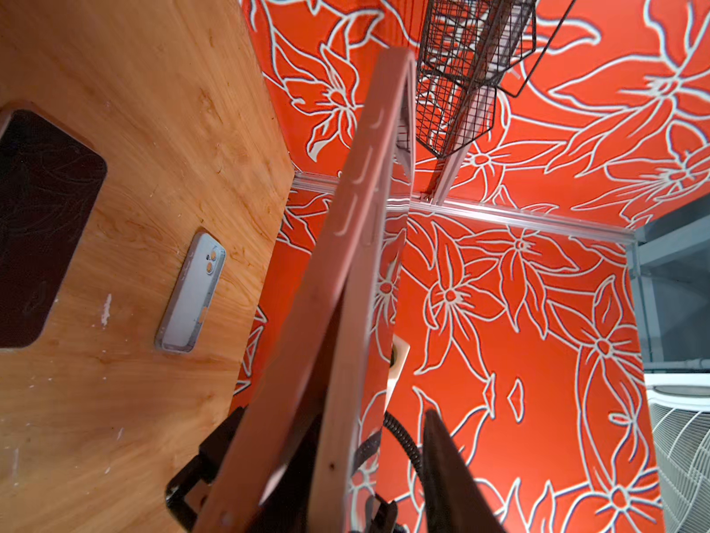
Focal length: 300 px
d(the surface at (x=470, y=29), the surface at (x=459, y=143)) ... 202 millimeters
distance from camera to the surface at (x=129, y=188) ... 305 millimeters
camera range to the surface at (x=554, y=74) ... 443 millimeters
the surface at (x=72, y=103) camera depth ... 241 millimeters
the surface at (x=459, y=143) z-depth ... 591 millimeters
